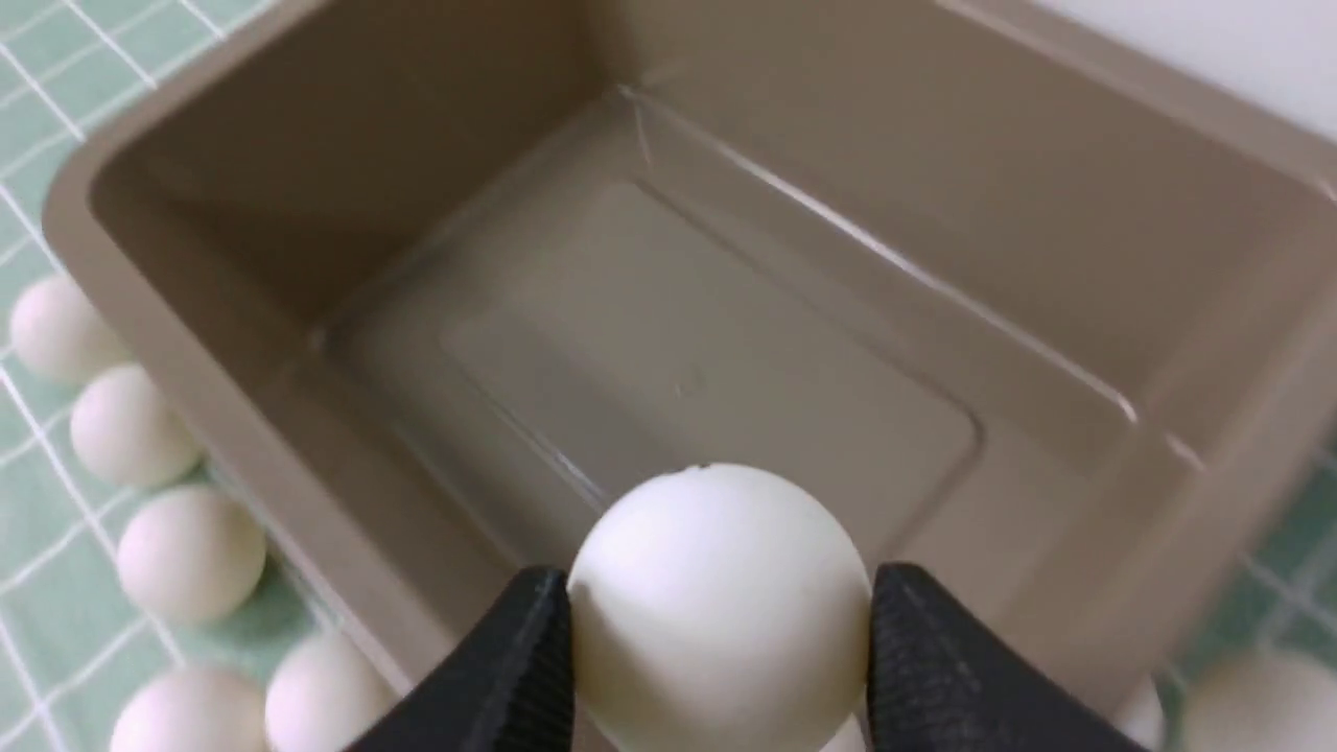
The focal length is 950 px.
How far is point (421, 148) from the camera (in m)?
0.369
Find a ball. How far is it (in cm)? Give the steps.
Pixel: (192, 541)
Edges: (135, 515), (247, 597)
Apparent size = √((247 − 135)² + (597 − 515)²) = 139 px
Physical size ≈ 4.1 cm
Distance from the camera = focal length × physical size ÷ apparent size = 950 × 4.1 ÷ 139 = 28.0 cm
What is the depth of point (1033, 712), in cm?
8.2
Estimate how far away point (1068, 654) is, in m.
0.178
